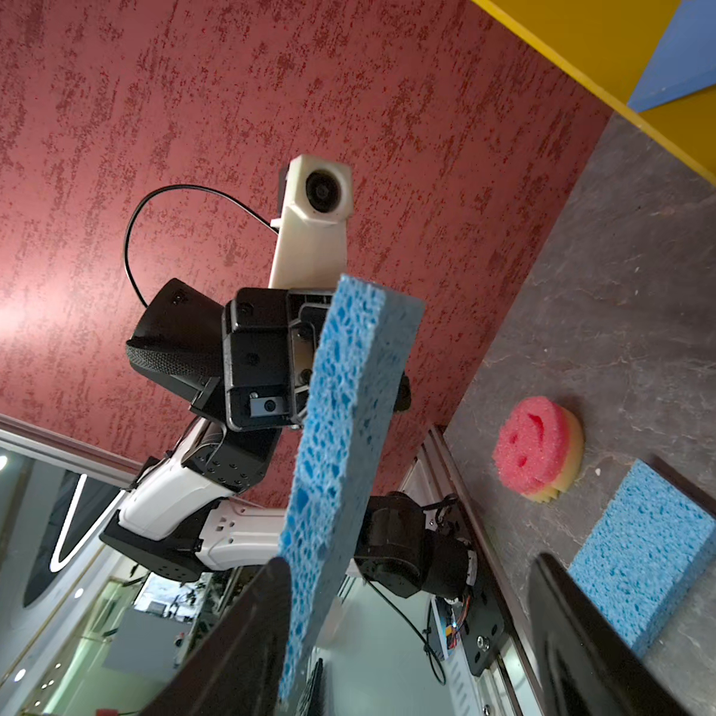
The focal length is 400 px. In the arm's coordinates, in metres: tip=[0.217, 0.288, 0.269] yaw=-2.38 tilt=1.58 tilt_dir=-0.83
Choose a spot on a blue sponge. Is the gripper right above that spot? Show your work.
Blue sponge: at (656, 540)
Spot straight below the gripper: right of the picture
Offset right in the picture ≈ -0.044 m
Offset up in the picture ≈ 0.140 m
Picture right, in the arm's axes = (cos(yaw), sin(yaw)) = (cos(-2.38), sin(-2.38)) = (-0.724, -0.690)
Picture up, in the arm's axes = (-sin(yaw), cos(yaw)) = (0.690, -0.724)
Move = offset right × picture right + offset up × picture up = -0.044 × (-0.724, -0.690) + 0.140 × (0.690, -0.724) = (0.128, -0.071) m
New position = tip + move = (0.217, 0.288) + (0.128, -0.071) = (0.345, 0.217) m
Distance to move = √(0.128² + (-0.071)²) = 0.146 m
Lined up (within 0.02 m)? 0.146 ≥ 0.02, so no
